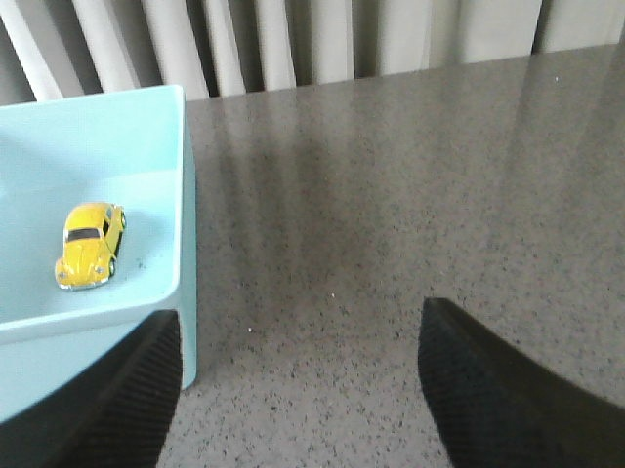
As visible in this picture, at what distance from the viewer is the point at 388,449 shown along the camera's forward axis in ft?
0.997

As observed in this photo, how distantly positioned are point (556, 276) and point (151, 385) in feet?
1.299

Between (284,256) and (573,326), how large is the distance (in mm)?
244

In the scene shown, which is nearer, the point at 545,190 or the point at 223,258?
the point at 223,258

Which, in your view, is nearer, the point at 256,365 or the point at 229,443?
the point at 229,443

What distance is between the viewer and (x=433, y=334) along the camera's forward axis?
10.7cm

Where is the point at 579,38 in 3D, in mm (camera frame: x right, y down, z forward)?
(417, -273, 756)

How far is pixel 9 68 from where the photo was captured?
2.204ft

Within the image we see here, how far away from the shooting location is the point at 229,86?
74.0cm

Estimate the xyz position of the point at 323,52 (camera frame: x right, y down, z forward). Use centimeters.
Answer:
(1.6, -24.1, 72.1)

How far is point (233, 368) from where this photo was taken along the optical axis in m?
0.356

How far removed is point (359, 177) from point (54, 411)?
485 mm

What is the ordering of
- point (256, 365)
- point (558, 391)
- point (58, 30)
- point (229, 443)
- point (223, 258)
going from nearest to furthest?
1. point (558, 391)
2. point (229, 443)
3. point (256, 365)
4. point (223, 258)
5. point (58, 30)

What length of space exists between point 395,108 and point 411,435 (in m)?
0.464

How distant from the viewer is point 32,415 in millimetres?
72

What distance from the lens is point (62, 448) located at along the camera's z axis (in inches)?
2.53

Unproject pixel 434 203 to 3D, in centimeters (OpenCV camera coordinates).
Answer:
(12.6, -1.0, 49.8)

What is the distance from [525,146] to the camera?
0.574 meters

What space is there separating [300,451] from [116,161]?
1.324ft

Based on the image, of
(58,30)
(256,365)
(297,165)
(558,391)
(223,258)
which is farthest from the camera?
(58,30)

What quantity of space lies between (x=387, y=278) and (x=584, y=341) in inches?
6.07

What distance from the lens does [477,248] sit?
441 mm

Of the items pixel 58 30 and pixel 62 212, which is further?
pixel 58 30
